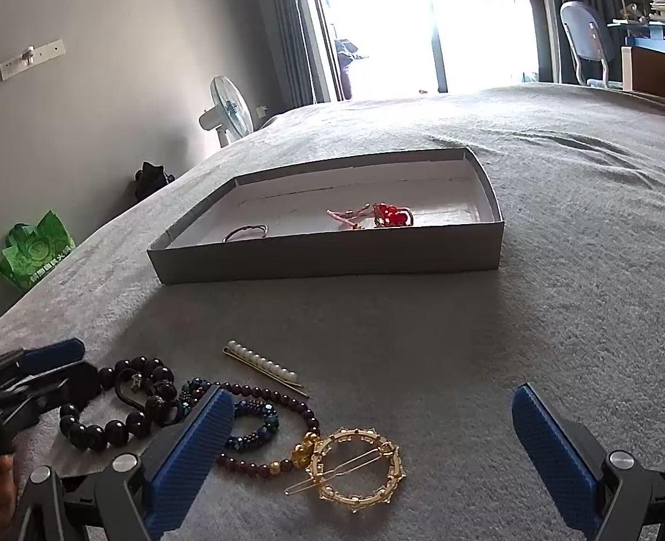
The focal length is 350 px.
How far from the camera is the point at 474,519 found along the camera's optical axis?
96 mm

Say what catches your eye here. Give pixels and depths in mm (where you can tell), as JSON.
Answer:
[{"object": "grey box", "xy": [329, 262], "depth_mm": 245}, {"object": "pearl hair pin", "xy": [261, 361], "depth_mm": 188}, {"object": "green bag", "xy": [38, 251]}, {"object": "red charm", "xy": [388, 215], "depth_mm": 278}, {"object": "round gold hair clip", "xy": [357, 469], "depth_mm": 127}, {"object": "dark red bead bracelet", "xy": [312, 421]}]

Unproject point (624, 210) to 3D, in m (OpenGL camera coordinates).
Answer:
(0.272, 0.064, -0.240)

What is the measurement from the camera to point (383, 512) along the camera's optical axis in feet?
0.354

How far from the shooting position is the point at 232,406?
0.364ft

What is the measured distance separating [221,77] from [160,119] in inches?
15.49

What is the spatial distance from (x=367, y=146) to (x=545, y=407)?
1.743ft

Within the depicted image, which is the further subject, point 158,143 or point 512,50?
point 512,50

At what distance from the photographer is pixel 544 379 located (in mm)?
138

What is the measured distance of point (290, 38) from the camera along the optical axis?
2163 mm

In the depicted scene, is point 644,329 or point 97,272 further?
point 97,272

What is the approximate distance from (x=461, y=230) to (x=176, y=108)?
1988mm

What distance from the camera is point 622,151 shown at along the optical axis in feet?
1.221

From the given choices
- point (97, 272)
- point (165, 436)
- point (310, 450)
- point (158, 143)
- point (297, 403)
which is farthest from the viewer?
point (158, 143)

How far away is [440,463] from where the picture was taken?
0.121 metres

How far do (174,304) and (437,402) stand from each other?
0.221 meters

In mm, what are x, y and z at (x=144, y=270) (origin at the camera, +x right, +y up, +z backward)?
(-208, 3, -344)

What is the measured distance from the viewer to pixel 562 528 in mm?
79
